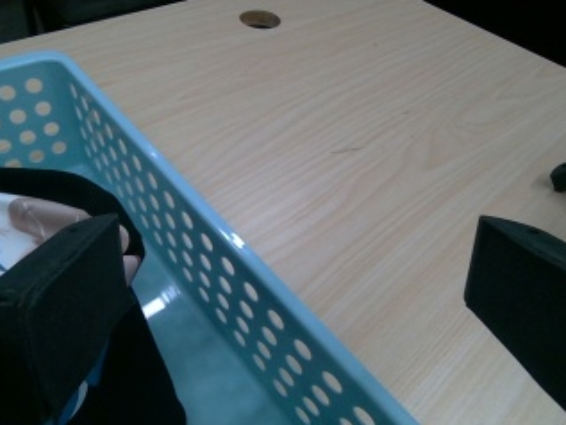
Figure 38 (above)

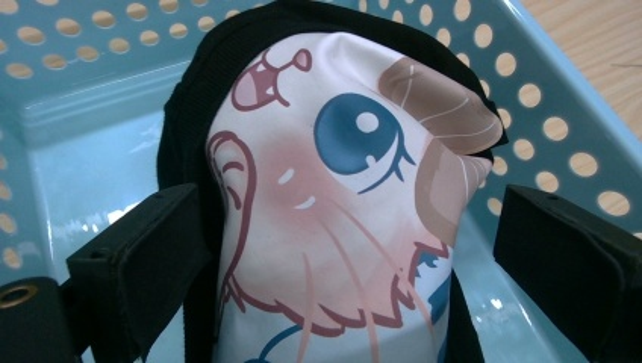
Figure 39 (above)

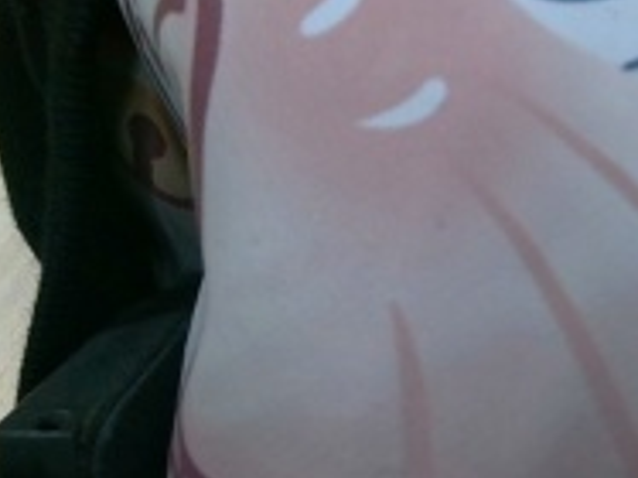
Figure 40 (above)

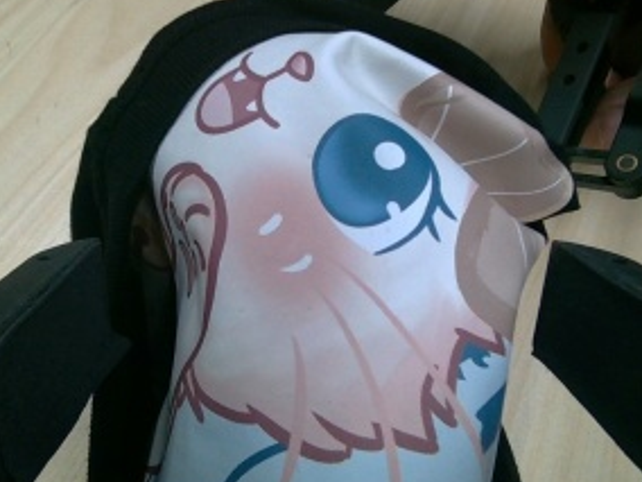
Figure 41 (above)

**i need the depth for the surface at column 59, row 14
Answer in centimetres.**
21

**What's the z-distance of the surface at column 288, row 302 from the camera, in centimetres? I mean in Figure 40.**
4

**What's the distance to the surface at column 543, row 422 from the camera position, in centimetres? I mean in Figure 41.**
17

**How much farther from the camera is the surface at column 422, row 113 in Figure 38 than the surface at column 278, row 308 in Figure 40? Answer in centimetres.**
34

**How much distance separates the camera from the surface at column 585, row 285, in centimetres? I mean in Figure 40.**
4

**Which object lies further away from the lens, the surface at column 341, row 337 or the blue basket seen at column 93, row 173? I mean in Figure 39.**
blue basket seen at column 93, row 173

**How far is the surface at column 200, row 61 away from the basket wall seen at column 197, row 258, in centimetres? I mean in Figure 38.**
27

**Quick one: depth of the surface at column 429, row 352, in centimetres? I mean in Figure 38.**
23

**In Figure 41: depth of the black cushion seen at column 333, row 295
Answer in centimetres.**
8

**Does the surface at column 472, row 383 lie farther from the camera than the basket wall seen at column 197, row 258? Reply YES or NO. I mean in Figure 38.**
YES.

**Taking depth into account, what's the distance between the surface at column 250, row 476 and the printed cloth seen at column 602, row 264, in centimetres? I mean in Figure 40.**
2

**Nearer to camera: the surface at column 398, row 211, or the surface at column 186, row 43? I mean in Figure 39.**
surface at column 398, row 211

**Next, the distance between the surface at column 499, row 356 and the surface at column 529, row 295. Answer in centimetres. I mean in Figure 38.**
18

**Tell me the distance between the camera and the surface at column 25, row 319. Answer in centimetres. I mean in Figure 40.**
14

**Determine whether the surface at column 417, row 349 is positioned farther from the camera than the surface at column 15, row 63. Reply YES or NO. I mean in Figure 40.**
NO.

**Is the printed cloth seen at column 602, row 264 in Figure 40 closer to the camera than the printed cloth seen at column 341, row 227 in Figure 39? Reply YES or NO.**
YES.

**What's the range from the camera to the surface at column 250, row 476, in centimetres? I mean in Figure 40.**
4

